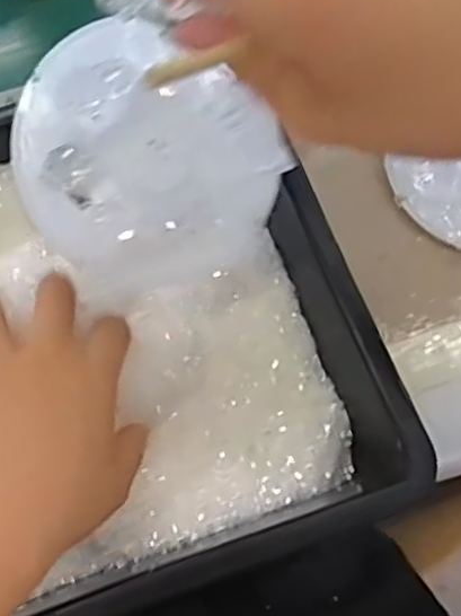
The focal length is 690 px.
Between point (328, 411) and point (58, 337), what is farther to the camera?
point (328, 411)

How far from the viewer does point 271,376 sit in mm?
412

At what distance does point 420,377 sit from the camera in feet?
1.56

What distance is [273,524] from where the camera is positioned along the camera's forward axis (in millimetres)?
386

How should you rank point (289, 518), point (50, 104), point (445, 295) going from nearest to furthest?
point (50, 104) → point (289, 518) → point (445, 295)

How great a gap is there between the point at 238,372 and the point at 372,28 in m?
0.23

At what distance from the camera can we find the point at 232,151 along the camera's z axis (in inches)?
13.59

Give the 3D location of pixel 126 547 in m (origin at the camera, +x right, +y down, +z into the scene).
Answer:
(-0.059, 0.135, 0.383)

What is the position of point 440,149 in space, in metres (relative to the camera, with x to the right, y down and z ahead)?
(0.065, -0.050, 0.234)

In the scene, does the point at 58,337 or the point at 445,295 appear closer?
the point at 58,337

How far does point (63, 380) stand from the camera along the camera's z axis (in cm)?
31.5

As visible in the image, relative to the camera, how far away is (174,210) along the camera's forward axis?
344mm

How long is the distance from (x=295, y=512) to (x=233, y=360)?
3.61 inches

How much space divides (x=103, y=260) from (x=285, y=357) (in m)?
0.13

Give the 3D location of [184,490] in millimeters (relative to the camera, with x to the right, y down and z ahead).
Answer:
(-27, 103, 390)

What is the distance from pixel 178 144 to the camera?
0.34m

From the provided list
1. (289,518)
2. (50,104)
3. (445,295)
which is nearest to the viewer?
(50,104)

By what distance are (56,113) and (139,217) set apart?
63mm

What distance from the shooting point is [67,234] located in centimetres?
33.3

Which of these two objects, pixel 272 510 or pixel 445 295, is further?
pixel 445 295

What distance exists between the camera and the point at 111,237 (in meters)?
0.34

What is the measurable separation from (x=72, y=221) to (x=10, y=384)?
85 mm

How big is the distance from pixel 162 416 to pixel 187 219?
120 mm
